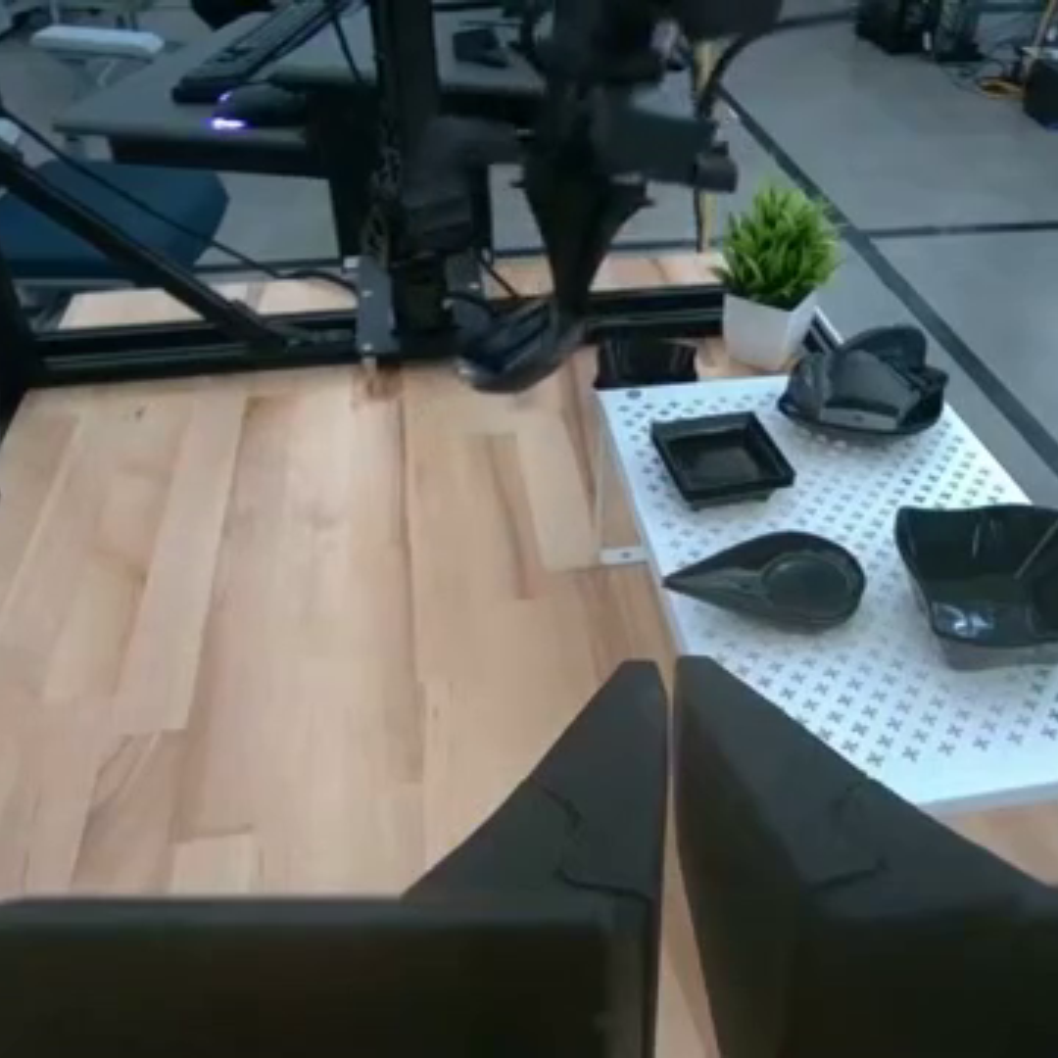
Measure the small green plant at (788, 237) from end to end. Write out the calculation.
True size: about 10.0 cm
Endpoints: (734, 292), (819, 207)
Apparent size = sqrt((819 - 734)^2 + (292 - 207)^2) = 120 px
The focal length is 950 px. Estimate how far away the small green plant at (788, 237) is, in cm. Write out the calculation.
Depth = focal length * true size / apparent size = 950 * 10.0 / 120 = 79.2 cm
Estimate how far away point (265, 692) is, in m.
0.592
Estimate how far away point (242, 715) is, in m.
0.578
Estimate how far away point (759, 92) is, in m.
4.369
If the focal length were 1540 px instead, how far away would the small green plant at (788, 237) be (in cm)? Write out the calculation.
Depth = focal length * true size / apparent size = 1540 * 10.0 / 120 = 128.3 cm
